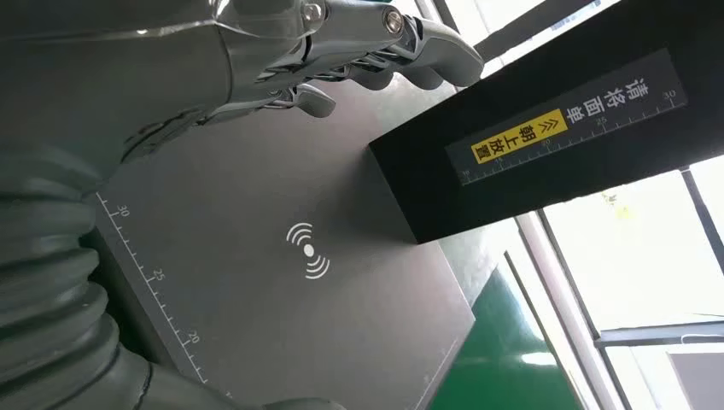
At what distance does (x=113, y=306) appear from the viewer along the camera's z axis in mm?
171
